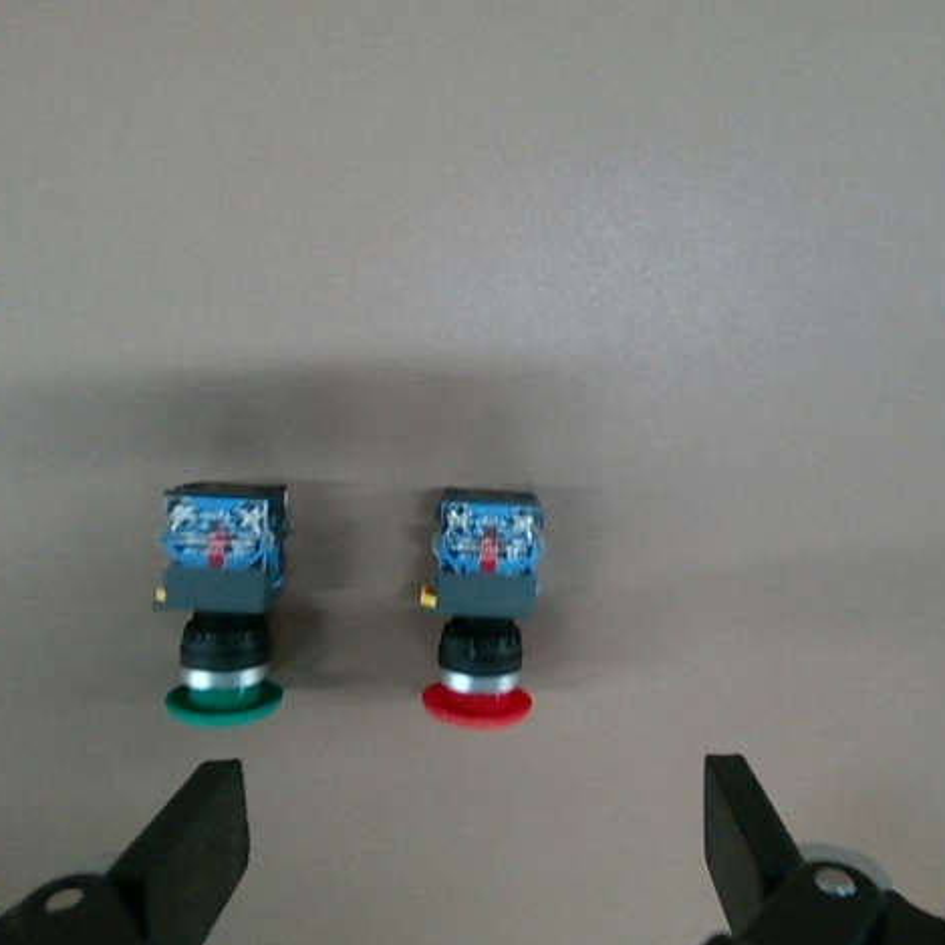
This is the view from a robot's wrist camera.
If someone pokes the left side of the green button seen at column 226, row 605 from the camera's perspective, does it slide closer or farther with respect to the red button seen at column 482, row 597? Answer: Closer
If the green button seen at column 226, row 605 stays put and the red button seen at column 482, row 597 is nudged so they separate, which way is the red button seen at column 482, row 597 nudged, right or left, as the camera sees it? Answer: Right
